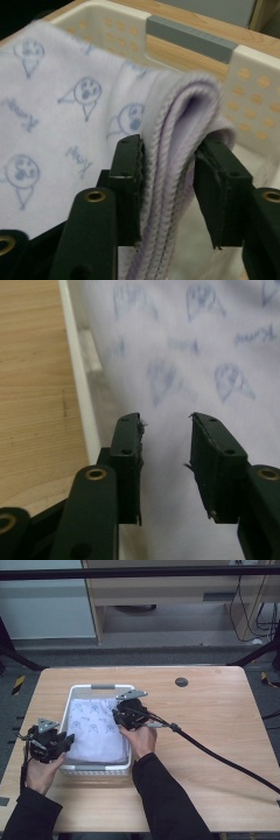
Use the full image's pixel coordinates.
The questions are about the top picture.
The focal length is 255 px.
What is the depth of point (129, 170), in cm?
7.6
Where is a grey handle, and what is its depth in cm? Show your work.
Pixel: (192, 35)
Opposite edges: (186, 47), (194, 28)
Apparent span = sqrt((194 - 186)^2 + (47 - 28)^2) = 21 px
Real span ≈ 1.5 cm
Depth = focal length * real span / apparent span = 255 * 1.5 / 21 = 18.2 cm
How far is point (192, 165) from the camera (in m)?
0.097
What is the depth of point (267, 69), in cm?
17.1
